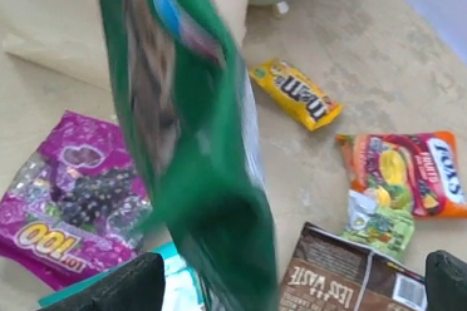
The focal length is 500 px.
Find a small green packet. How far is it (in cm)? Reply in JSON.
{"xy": [383, 227], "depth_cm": 54.5}
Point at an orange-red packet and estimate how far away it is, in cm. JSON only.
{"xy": [408, 171], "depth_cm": 58.3}
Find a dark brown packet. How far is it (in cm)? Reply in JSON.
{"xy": [353, 307], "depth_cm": 50.3}
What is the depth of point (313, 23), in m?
0.703
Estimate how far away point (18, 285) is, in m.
0.477
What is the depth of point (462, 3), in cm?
70.5
